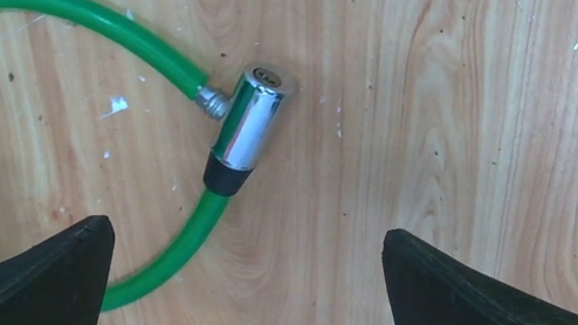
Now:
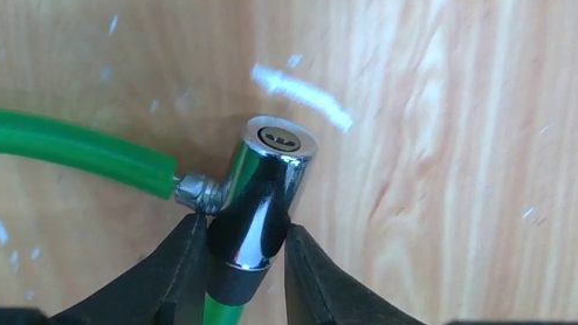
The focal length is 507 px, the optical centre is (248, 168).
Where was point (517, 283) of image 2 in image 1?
[563, 131]
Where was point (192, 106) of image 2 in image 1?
out of view
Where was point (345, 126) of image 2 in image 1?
out of view
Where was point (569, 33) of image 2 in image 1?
out of view
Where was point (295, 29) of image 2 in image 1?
out of view
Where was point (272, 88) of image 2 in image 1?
out of view
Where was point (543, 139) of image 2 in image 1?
out of view
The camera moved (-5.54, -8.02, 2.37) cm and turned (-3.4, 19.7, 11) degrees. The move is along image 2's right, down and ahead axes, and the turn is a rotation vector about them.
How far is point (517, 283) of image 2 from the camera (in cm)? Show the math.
Match in image 1: (563, 131)
Lens distortion: small
Corrected for the turn = (563, 131) rotated by (3.4, -19.7, -11) degrees = (346, 70)
Parallax in y = 70 - 283 = -213 px
Pixels from centre = 70 - 168 = -98 px
Depth = (focal length * move down - pixels from centre * move ahead) / parallax = (507 * (-8.02) - (-98) * 2.37) / (-213) = (-4066.14 - (-232.26)) / (-213) = -3833.88 / (-213) = 18.0 cm
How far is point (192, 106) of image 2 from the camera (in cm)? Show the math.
Match in image 1: out of view, so can't triangulate
Depth by eye ~ 14.6 cm
